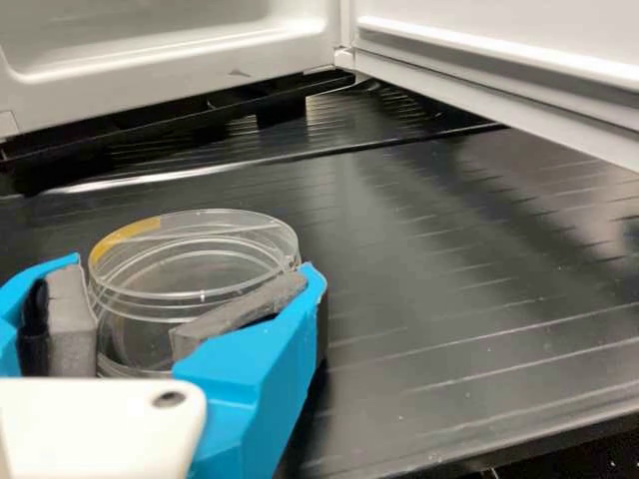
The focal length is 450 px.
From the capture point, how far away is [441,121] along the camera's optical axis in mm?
390

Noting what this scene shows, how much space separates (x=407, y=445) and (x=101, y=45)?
44.5 cm

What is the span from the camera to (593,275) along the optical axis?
8.25 inches

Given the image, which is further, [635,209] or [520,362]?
[635,209]

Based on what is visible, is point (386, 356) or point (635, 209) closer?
point (386, 356)

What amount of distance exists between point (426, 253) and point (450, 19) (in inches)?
6.63

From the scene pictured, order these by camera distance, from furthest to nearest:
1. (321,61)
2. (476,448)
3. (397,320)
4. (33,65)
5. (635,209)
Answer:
(321,61) → (33,65) → (635,209) → (397,320) → (476,448)

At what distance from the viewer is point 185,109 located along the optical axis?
1.299ft

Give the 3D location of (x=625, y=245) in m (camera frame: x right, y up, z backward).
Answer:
(0.156, -0.003, -0.226)

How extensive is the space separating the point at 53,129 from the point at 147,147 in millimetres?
72

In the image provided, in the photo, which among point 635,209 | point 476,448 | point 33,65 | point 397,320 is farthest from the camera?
point 33,65

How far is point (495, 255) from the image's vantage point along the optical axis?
0.23 meters

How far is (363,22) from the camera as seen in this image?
0.38 meters

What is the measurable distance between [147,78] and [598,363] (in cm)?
36.2

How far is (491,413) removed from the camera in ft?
0.50

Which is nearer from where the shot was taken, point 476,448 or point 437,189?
point 476,448

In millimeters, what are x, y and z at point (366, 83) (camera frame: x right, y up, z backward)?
(55, 167, -478)

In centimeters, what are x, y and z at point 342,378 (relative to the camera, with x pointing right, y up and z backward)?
(1.0, -5.2, -17.0)

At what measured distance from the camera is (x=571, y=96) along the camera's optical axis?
0.23m

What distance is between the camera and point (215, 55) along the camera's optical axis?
1.287ft

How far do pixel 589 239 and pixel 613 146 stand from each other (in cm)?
4.8

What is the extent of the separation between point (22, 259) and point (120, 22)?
0.978 ft

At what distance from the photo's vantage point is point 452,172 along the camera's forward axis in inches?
12.40
